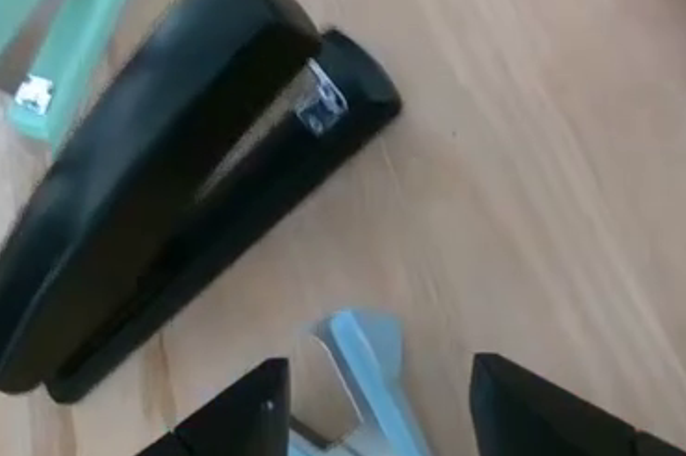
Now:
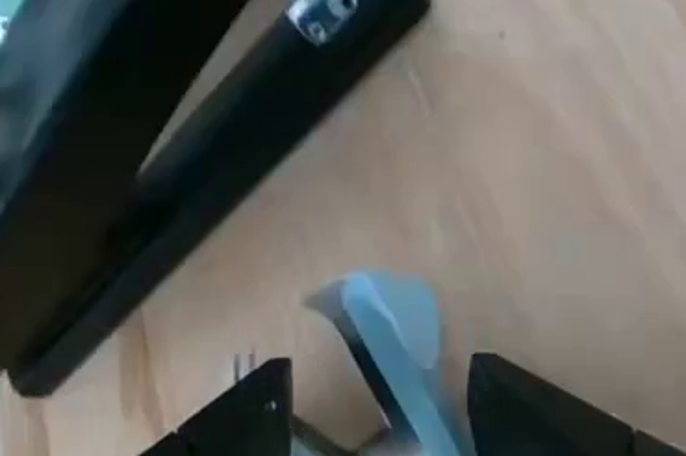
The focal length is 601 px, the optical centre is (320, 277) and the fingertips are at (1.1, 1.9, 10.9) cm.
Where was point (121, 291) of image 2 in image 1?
[148, 318]
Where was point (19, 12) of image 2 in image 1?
[96, 94]
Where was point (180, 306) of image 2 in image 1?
[195, 332]
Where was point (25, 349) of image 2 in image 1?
[65, 362]
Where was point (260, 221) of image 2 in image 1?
[262, 266]
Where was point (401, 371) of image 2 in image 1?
[372, 382]
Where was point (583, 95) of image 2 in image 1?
[508, 183]
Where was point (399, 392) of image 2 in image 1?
[370, 396]
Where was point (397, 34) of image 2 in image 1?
[376, 128]
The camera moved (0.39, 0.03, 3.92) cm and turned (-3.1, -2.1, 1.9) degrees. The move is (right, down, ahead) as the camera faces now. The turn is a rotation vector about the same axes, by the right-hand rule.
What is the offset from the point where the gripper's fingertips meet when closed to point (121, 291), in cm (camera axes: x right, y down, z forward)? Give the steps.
Match in image 1: (148, 318)
Lens distortion: small
Without the rotation = (148, 318) rotated by (3.1, 2.1, -1.9) degrees = (173, 290)
Disparity in x = 173 - 121 = 52 px
Pixels from centre = 173 - 320 = -147 px
Depth = (focal length × move right - pixels from centre × move ahead) / disparity = (601 × 0.39 - (-147) × 3.92) / 52 = (234.39 - (-576.24)) / 52 = 810.63 / 52 = 15.6 cm
Right of the camera = (x - centre x) × depth / focal length = (121 - 320) × 15.6 / 601 = -5.2 cm
Down from the camera = (y - centre y) × depth / focal length = (291 - 277) × 15.6 / 601 = 0.4 cm
From the fingertips = (right, down, depth) - fingertips = (-5.2, 0.4, 15.6) - (1.1, 1.9, 10.9) = (-6.3, -1.5, 4.7) cm
Would the fingertips close on that exact spot? no
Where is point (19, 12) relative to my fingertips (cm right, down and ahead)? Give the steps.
Match in image 1: (96, 94)
Lens distortion: small
Without the rotation = (96, 94) rotated by (3.1, 2.1, -1.9) degrees = (111, 68)
Disparity in x = 111 - 19 = 92 px
Pixels from centre = 111 - 320 = -209 px
Depth = (focal length × move right - pixels from centre × move ahead) / disparity = (601 × 0.39 - (-209) × 3.92) / 92 = (234.39 - (-819.28)) / 92 = 1053.67 / 92 = 11.5 cm
Right of the camera = (x - centre x) × depth / focal length = (19 - 320) × 11.5 / 601 = -5.8 cm
Down from the camera = (y - centre y) × depth / focal length = (12 - 277) × 11.5 / 601 = -5.1 cm
From the fingertips = (right, down, depth) - fingertips = (-5.8, -5.1, 11.5) - (1.1, 1.9, 10.9) = (-6.9, -7.0, 0.6) cm
Would the fingertips close on that exact spot? no
